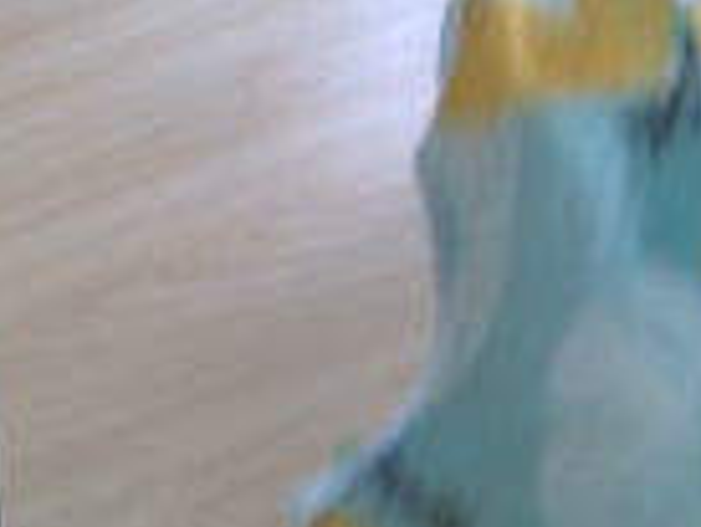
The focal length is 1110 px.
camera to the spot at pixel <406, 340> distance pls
29.0 cm
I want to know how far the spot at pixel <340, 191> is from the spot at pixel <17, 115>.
11.2 cm
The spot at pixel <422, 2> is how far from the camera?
40.2 cm
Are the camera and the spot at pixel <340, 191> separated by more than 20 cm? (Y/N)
Y
